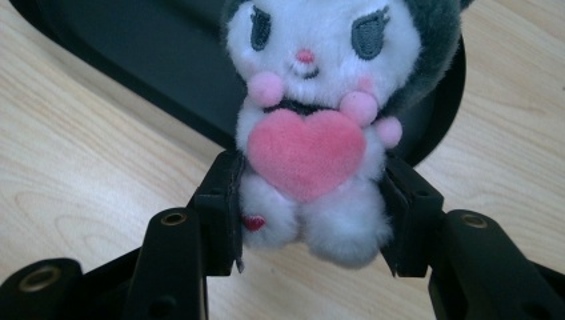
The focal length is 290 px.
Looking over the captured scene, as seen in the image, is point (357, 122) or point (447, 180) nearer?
point (357, 122)

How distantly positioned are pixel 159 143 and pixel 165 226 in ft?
0.437

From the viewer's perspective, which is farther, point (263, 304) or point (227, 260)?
point (263, 304)

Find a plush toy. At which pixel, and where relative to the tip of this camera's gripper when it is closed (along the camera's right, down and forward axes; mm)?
[313, 126], offset (-2, -14, -48)

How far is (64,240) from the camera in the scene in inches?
7.03

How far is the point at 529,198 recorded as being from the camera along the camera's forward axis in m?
0.191

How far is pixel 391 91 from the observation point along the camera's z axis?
0.217 ft

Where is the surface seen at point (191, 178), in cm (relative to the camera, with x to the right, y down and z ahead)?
(-5.8, 1.2, 18.5)

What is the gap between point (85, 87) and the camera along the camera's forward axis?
0.621ft

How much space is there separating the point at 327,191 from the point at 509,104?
19.9 centimetres

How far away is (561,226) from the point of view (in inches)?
7.48

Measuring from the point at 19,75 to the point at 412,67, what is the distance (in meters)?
0.239

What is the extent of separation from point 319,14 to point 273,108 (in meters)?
0.023

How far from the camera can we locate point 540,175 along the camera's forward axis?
0.633 feet

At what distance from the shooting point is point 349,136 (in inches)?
2.52

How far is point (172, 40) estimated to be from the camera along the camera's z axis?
191 millimetres

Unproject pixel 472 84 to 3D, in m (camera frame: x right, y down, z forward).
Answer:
(0.131, -0.052, 0.198)
